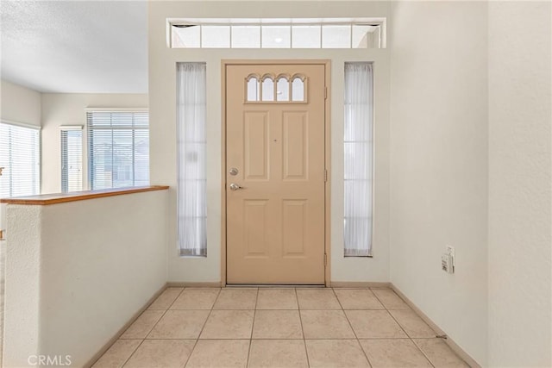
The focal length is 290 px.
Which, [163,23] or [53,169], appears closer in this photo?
[163,23]

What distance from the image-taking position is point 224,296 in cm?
250

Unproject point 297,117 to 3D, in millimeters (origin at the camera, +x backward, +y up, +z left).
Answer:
(-2705, 628, -208)

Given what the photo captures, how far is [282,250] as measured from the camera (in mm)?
2734

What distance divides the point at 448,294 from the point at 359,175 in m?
1.26

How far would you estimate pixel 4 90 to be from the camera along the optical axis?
5.21 m

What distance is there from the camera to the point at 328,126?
269 cm

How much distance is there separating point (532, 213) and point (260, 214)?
6.47ft

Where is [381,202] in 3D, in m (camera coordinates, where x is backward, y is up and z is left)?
(-2.70, -0.18, -1.00)

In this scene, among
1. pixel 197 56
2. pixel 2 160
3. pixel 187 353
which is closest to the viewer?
pixel 187 353

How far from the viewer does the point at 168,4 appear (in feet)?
8.83

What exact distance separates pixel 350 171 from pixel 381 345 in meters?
1.48

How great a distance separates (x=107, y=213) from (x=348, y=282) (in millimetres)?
2112

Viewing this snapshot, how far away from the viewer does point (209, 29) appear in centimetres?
276

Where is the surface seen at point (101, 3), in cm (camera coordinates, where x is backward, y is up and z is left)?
(-288, 181, 176)

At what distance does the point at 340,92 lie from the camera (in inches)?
106

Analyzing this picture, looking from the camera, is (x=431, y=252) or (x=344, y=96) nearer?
(x=431, y=252)

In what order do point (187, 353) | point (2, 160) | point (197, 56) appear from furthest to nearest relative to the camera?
point (2, 160) → point (197, 56) → point (187, 353)

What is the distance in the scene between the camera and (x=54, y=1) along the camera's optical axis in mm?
2830

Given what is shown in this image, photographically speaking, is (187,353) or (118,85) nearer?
(187,353)

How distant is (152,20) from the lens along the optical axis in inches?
106

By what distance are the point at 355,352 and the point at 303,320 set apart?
47cm

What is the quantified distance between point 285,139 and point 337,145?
50 centimetres
